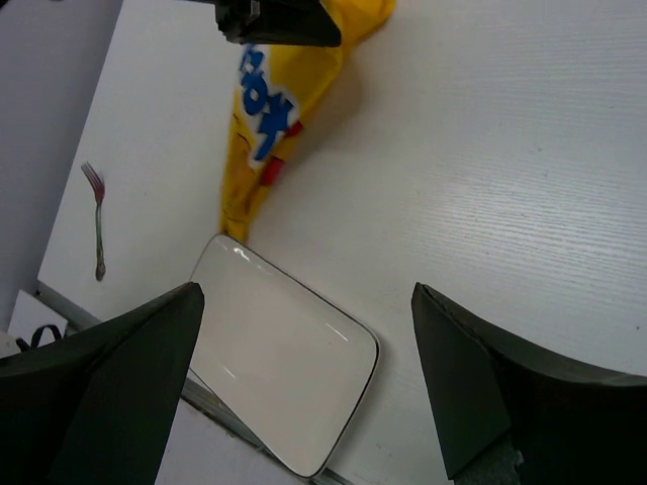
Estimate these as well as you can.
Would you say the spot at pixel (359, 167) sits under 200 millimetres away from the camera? No
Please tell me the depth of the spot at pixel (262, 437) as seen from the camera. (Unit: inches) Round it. I'd estimate 16 inches.
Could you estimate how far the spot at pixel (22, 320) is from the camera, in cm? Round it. About 73 centimetres.
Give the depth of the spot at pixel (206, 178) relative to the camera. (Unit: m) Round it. About 0.54 metres.
